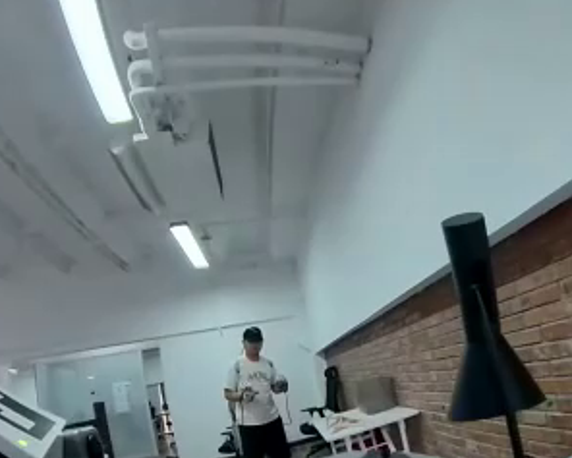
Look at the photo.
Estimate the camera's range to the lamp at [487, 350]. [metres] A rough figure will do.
I'd say 0.24 m.
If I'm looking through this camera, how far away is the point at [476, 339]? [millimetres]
It's roughly 260 mm from the lens.
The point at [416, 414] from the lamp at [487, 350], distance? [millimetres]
Around 1553 mm.
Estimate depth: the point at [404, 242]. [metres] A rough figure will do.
It's about 1.25 m away.
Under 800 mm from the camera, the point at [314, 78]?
nope
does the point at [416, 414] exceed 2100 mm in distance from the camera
nope
